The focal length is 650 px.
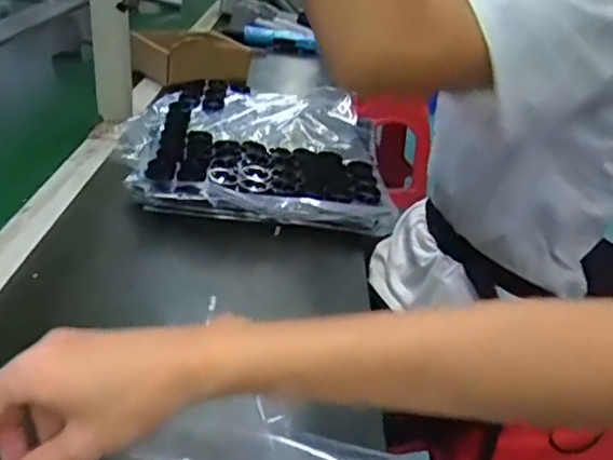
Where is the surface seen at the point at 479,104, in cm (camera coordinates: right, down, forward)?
(17.0, -12.4, 63.7)

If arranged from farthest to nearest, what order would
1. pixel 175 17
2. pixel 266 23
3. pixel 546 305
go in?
pixel 175 17 → pixel 266 23 → pixel 546 305

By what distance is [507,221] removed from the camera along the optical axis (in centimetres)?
74.9

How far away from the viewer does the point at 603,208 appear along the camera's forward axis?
713 mm

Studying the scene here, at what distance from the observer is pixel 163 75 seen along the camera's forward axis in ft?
3.523

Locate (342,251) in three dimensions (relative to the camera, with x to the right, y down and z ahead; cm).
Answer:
(3.7, 2.1, 65.8)

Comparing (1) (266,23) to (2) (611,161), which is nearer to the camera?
(2) (611,161)

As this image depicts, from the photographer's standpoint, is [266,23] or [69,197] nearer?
[69,197]

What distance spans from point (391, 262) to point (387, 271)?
0.042 ft

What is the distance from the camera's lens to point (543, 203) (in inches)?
27.50

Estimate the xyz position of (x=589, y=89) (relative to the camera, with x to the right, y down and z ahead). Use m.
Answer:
(0.251, -0.125, 0.575)

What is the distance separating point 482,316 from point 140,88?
912mm

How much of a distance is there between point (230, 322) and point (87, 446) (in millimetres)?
93

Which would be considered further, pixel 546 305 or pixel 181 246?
pixel 181 246

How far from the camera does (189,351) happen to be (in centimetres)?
33.0

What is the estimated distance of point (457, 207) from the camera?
2.565 feet

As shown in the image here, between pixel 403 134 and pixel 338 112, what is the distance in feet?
5.072

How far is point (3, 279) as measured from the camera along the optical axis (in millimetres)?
528

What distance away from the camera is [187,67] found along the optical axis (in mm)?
1024

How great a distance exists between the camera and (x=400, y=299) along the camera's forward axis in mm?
845

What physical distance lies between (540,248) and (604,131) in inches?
5.55

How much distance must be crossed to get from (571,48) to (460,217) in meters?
0.291

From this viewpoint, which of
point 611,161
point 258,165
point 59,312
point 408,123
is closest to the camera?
point 59,312
